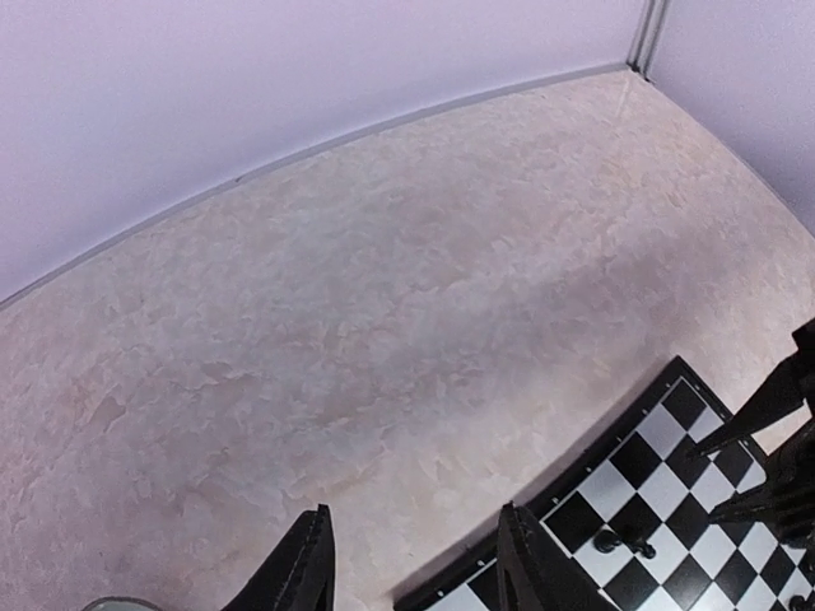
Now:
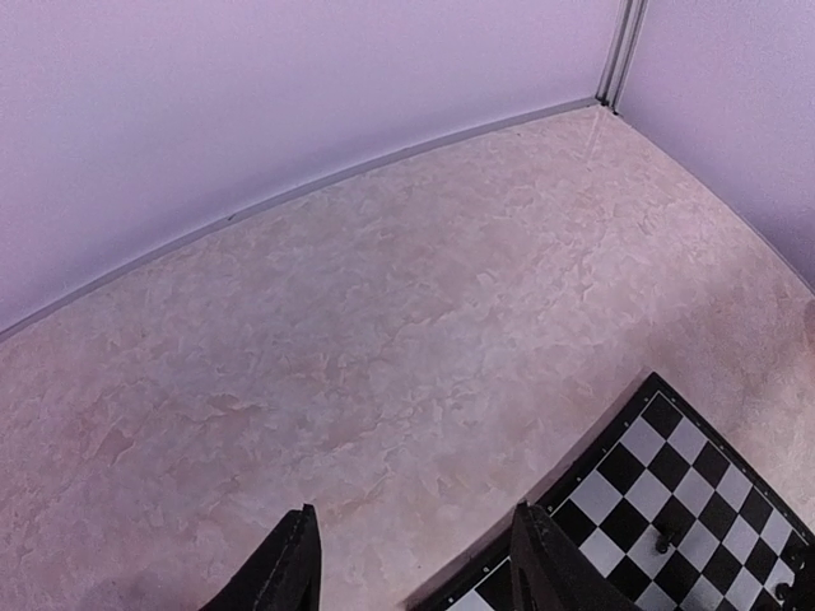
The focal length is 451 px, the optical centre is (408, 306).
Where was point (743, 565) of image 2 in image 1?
[758, 574]
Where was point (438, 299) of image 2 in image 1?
[448, 266]
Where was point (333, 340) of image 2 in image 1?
[334, 307]
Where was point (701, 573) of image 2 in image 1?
[713, 580]
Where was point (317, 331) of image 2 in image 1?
[318, 297]
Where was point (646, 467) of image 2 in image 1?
[663, 460]
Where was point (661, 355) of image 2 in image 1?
[686, 337]
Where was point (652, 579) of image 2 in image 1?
[660, 584]
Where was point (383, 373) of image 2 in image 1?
[385, 344]
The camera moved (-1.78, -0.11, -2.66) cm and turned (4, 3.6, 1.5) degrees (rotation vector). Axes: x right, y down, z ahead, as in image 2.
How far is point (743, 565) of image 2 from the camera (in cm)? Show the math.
In image 1: (758, 574)
Lens distortion: too large to triangulate
Depth ≈ 24.6 cm
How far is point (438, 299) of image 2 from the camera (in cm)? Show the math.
In image 1: (448, 266)
Lens distortion: small
Corrected for the turn = (448, 266) rotated by (-4, -3.6, -1.5) degrees = (419, 297)
Parallax in x = 419 - 438 = -19 px
Pixels from centre = 419 - 408 = 11 px
Depth = (focal length · move right - pixels from centre · move ahead) / parallax = (451 · (-1.78) - 11 · (-2.66)) / (-19) = (-802.78 - (-29.26)) / (-19) = -773.52 / (-19) = 40.7 cm
